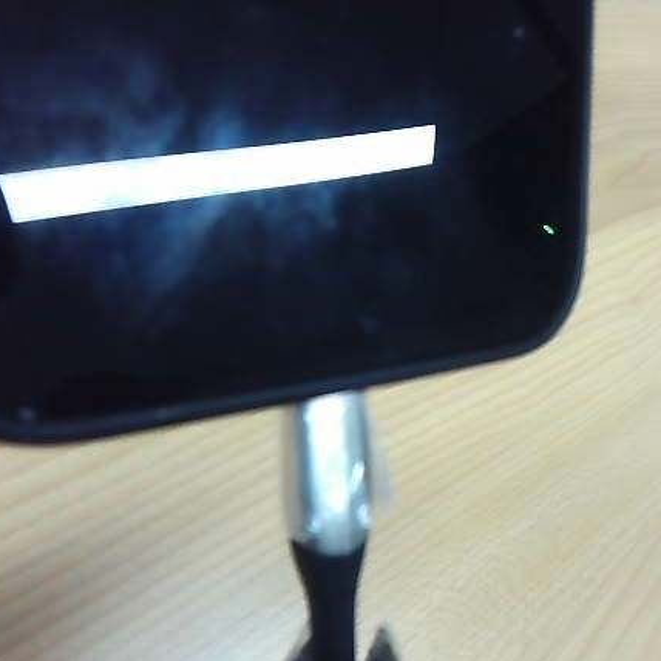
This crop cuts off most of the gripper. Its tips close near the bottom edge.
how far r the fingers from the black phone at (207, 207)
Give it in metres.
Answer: about 0.062m
